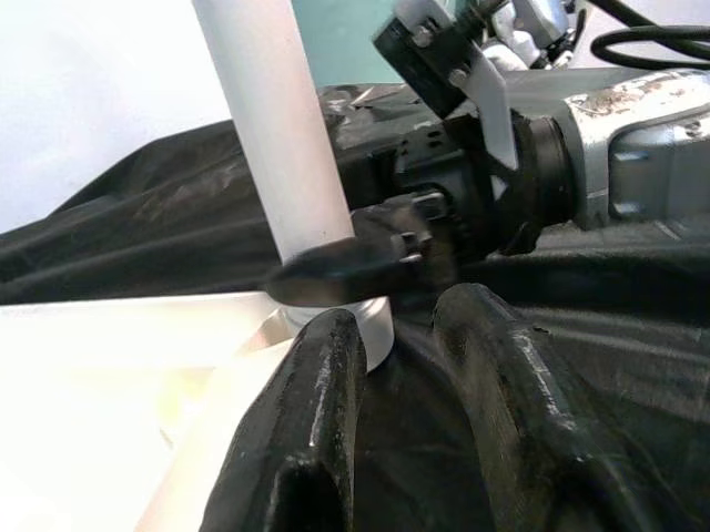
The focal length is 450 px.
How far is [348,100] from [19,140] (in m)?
0.378

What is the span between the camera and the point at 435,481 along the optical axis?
17.8 cm

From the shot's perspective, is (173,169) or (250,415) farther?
(173,169)

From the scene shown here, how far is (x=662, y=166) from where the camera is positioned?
0.165 meters

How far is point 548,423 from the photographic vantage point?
0.059 metres

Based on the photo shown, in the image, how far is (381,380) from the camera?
22.0cm

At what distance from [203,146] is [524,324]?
0.506 m

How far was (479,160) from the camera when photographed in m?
0.175

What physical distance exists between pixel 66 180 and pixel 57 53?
0.445 feet

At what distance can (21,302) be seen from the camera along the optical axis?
13.23 inches

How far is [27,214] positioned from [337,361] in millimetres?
556

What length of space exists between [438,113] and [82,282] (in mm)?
304

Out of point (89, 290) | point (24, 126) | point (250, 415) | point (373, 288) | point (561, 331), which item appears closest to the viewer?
point (250, 415)

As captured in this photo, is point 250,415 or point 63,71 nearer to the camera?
point 250,415

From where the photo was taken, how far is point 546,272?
25.7 cm

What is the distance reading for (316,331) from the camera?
84 mm

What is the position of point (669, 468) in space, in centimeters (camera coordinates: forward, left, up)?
(16.8, -11.3, -7.5)

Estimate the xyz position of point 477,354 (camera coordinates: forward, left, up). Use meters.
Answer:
(0.079, -0.020, -0.015)

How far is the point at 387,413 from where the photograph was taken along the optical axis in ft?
0.677

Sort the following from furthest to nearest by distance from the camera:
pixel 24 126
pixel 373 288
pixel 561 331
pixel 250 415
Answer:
pixel 24 126 → pixel 561 331 → pixel 373 288 → pixel 250 415

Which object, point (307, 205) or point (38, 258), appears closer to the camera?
point (307, 205)

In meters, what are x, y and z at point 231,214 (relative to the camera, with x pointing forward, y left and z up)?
(0.369, 0.108, 0.042)

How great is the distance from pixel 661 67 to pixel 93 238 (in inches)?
16.57
